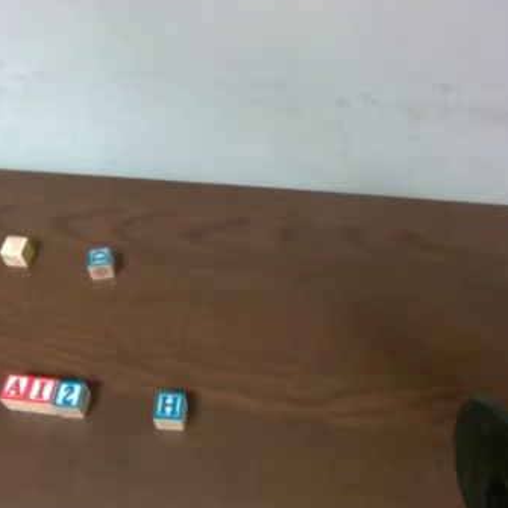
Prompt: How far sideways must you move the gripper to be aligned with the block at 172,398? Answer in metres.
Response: left: 0.04 m

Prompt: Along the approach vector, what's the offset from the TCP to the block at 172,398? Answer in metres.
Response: roughly 0.34 m

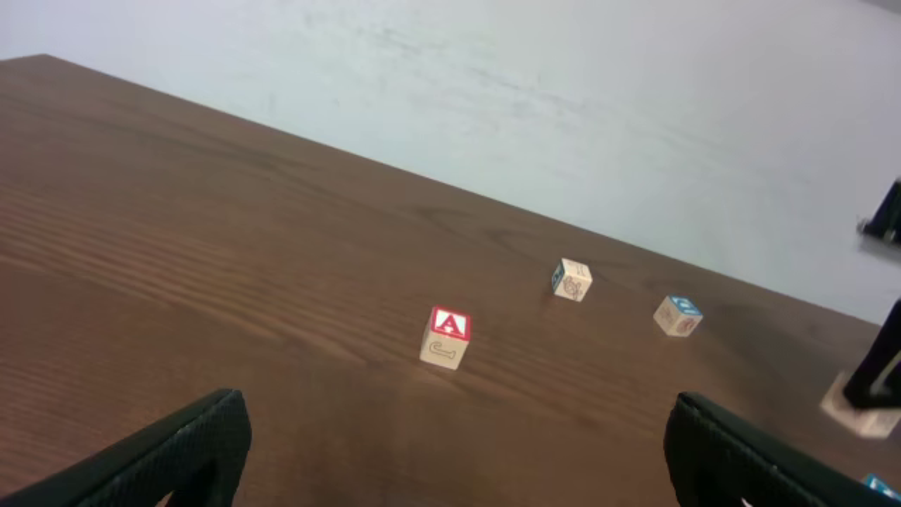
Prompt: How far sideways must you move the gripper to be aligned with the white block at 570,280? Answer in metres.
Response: right: 0.12 m

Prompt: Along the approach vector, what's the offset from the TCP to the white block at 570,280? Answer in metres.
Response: roughly 0.33 m

